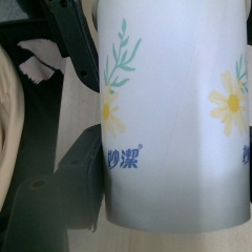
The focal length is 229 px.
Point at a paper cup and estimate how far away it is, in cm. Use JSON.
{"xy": [175, 79], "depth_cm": 6.0}
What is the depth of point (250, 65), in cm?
17.1
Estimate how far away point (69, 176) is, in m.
0.060
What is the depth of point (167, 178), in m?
0.062
